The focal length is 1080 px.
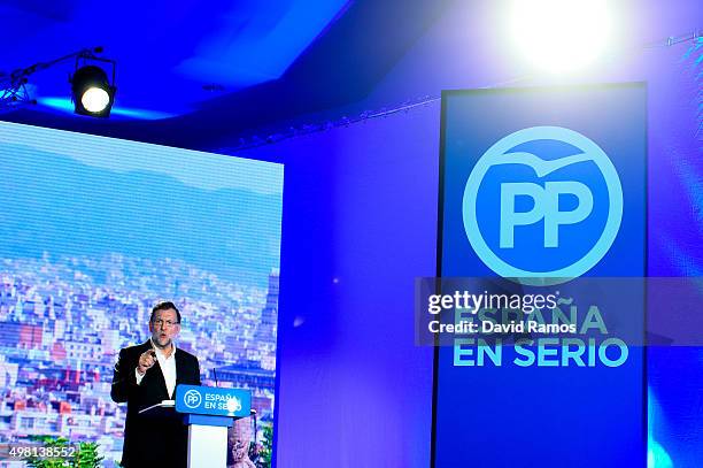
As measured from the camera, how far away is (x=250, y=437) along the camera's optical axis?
24.2ft

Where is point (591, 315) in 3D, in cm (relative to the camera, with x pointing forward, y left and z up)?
(601, -133, -45)

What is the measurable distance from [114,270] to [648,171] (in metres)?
3.52

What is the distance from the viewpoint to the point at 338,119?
760 cm

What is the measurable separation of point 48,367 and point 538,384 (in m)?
3.15

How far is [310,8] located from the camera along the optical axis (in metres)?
6.53

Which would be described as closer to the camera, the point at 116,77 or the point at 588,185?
the point at 588,185

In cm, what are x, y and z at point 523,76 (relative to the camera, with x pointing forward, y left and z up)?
(639, -102, 93)

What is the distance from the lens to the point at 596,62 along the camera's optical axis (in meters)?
6.10

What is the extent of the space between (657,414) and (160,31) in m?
3.74

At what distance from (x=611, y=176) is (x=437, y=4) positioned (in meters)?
1.54

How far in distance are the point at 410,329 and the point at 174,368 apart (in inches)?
61.1

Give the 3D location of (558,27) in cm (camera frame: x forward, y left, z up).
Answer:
(625, -120, 120)

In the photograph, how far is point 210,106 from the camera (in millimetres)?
7941

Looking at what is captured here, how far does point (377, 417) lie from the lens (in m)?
6.88

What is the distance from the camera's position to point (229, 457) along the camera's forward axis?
730cm

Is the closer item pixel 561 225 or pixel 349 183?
pixel 561 225

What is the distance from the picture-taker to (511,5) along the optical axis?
647 centimetres

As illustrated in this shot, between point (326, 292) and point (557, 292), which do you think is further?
point (326, 292)

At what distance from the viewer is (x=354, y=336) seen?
7.12 metres

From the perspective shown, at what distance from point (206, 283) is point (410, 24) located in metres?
2.25
